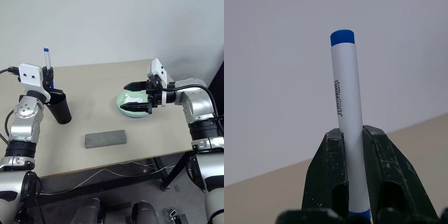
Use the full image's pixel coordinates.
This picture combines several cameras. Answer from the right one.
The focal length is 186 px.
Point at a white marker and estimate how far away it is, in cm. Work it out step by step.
Position in the image: (348, 112)
Edge pixels: (339, 126), (362, 124)
Span in the image = sqrt((362 - 339)^2 + (126 - 124)^2) = 23 px
Actual span: about 1.2 cm
Distance from the camera = focal length * actual span / span in the image = 186 * 1.2 / 23 = 9.7 cm
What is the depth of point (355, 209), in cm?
9.2
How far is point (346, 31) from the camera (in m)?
0.090
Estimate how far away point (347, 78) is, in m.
0.090
